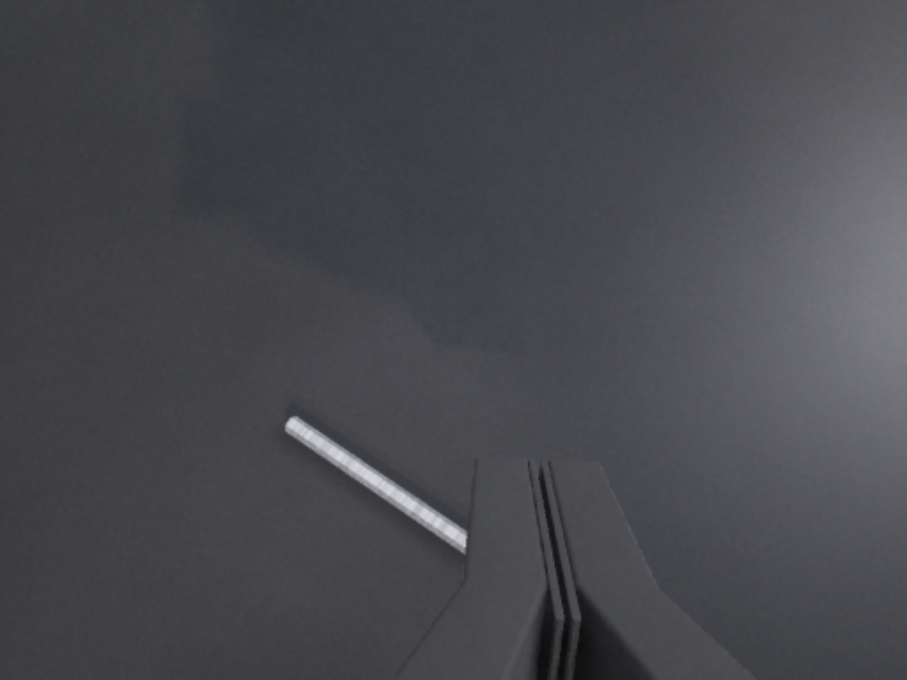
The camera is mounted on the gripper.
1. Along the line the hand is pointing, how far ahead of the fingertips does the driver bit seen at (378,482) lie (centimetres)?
3.5 cm
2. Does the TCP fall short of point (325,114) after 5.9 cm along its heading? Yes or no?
Yes
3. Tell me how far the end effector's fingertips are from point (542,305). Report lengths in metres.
0.066 m
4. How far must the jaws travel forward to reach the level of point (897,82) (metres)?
0.105 m
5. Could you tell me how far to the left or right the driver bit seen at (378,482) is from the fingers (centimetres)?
Left by 2.8 cm
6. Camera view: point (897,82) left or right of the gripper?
Right
